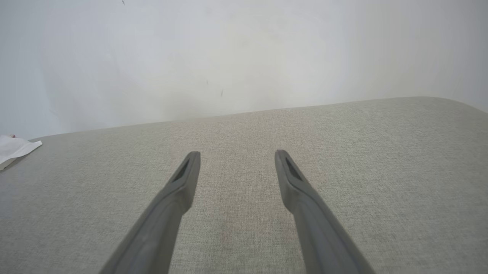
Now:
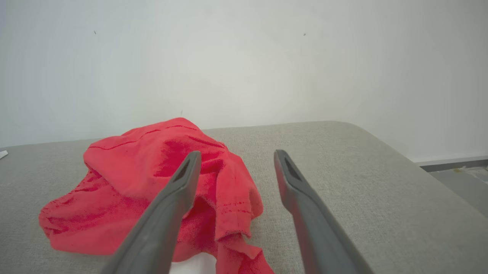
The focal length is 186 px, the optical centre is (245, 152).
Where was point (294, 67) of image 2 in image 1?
[369, 26]
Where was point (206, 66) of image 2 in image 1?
[252, 32]
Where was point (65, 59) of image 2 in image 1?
[95, 38]
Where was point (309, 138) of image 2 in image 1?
[411, 120]
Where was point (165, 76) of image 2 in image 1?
[204, 49]
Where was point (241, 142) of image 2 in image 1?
[312, 126]
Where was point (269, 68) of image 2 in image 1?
[334, 29]
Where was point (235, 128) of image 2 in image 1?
[296, 109]
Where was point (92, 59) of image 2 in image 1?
[122, 35]
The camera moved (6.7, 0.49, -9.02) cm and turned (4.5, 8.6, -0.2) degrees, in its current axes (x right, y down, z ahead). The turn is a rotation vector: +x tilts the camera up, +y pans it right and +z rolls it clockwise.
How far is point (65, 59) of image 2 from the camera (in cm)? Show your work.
Match in image 1: (95, 38)
Lens distortion: too large to triangulate
Depth ≈ 50.9 cm
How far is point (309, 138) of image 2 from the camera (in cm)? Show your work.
Match in image 1: (411, 120)
Lens distortion: too large to triangulate
Depth ≈ 39.0 cm
